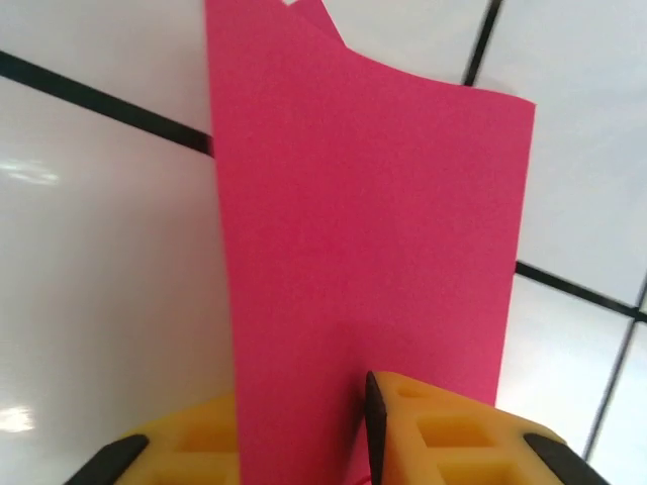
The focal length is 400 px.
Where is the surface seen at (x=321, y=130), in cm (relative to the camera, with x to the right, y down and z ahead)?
(0.0, -2.4, 8.1)

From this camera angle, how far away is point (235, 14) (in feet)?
0.244

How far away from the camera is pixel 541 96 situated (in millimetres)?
109

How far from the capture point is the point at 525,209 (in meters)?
0.113

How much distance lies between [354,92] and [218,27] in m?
0.029

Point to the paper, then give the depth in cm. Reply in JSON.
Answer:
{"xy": [365, 232], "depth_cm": 8.9}

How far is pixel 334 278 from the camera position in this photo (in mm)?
87

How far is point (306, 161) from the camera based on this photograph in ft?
0.264

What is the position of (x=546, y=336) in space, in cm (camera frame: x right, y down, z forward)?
(7.0, 2.8, 12.4)

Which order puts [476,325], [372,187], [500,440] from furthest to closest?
[476,325]
[372,187]
[500,440]

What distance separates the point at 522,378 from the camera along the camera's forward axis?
123 millimetres

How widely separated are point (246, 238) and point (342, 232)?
21 millimetres

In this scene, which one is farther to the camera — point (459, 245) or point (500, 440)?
point (459, 245)

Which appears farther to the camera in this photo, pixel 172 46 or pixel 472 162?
pixel 472 162

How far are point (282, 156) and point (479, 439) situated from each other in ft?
0.203

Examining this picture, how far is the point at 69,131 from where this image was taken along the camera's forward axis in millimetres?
70

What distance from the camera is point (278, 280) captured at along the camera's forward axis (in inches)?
3.13
